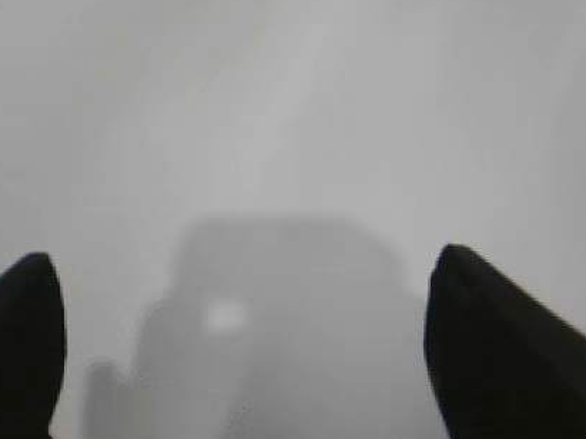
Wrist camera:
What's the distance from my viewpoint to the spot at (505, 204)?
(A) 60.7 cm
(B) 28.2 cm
B
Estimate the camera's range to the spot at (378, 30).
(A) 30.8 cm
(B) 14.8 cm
A
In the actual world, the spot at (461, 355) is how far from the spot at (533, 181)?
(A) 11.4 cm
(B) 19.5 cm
B
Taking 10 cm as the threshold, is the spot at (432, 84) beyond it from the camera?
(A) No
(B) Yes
B
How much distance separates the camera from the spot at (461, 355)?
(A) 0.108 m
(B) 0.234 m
A
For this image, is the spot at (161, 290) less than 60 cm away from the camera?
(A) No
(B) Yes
B
